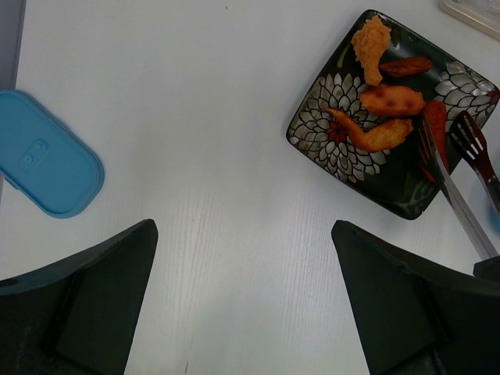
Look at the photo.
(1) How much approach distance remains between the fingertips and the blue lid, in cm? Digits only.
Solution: 20.1
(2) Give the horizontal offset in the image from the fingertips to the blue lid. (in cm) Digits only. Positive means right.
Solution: -26.9
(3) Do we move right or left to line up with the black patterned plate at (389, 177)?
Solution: right
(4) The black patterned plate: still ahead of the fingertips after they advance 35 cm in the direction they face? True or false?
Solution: false
